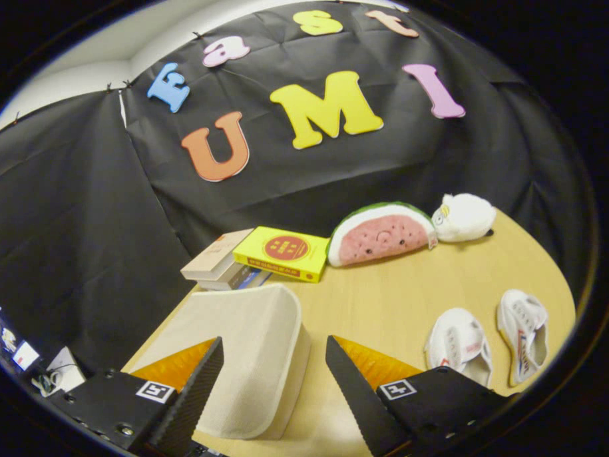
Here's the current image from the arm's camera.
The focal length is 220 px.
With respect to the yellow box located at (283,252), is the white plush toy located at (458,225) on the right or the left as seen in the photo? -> right
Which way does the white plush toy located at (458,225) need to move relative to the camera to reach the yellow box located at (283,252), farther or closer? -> farther
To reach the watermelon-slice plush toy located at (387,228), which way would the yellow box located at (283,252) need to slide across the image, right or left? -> right
